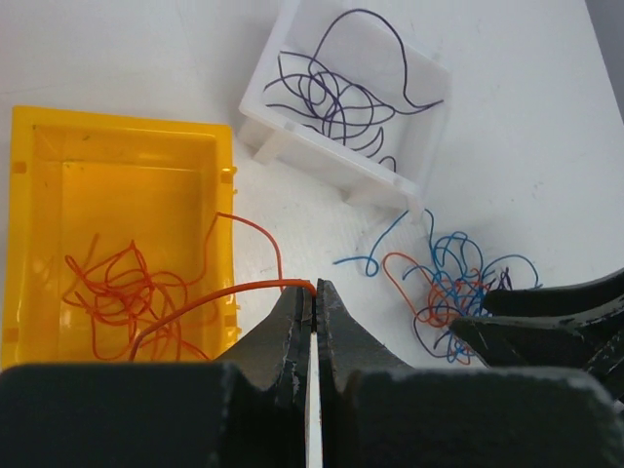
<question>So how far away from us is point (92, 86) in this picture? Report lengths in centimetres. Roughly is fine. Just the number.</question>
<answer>32</answer>
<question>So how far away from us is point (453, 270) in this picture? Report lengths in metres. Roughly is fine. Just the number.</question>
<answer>0.41</answer>
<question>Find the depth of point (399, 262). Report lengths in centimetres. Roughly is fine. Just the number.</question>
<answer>39</answer>
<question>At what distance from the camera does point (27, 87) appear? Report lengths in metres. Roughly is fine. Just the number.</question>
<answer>0.30</answer>
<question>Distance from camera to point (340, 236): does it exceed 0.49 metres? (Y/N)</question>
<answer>N</answer>
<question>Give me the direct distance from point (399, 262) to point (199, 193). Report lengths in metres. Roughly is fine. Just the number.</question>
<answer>0.19</answer>
